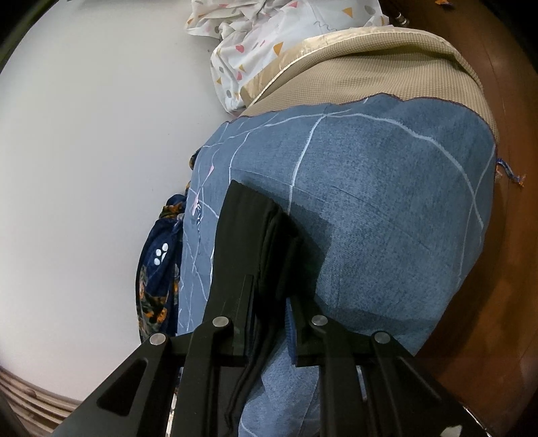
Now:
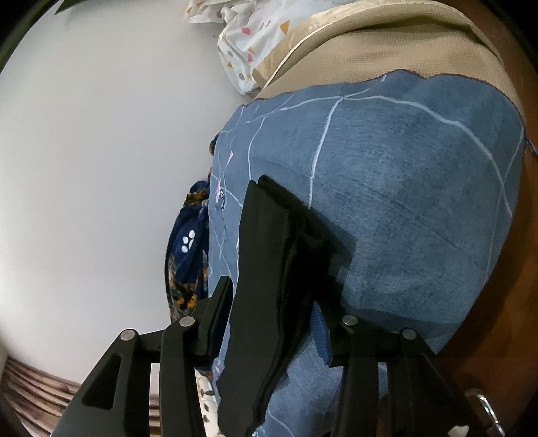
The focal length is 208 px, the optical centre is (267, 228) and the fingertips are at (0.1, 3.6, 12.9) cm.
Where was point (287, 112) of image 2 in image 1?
[272, 128]
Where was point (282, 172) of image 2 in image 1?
[264, 182]
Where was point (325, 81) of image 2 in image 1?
[311, 102]
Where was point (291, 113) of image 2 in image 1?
[276, 129]
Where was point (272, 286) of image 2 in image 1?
[249, 287]
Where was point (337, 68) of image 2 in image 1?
[324, 90]
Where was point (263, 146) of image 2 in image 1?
[246, 157]
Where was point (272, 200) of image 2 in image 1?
[251, 199]
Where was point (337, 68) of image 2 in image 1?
[323, 90]
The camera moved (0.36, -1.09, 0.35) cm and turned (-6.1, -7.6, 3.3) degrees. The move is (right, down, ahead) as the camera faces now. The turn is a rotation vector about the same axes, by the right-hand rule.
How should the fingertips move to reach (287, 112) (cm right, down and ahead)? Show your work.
In image 1: (272, 128)
Lens distortion: too large to triangulate
Estimated depth ≈ 16.0 cm
Right of the camera ≈ 1.8 cm
Down from the camera ≈ -10.1 cm
Offset = (right, down, depth) - fingertips = (1.8, -10.1, 16.0) - (0.1, 3.6, 12.9) = (1.7, -13.7, 3.1) cm
Between the fingers? no
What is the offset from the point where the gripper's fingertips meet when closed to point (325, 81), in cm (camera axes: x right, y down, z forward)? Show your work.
In image 1: (311, 102)
Lens distortion: too large to triangulate
Estimated depth ≈ 19.4 cm
Right of the camera ≈ 6.9 cm
Down from the camera ≈ -17.5 cm
Offset = (right, down, depth) - fingertips = (6.9, -17.5, 19.4) - (0.1, 3.6, 12.9) = (6.8, -21.1, 6.5) cm
Between the fingers? no
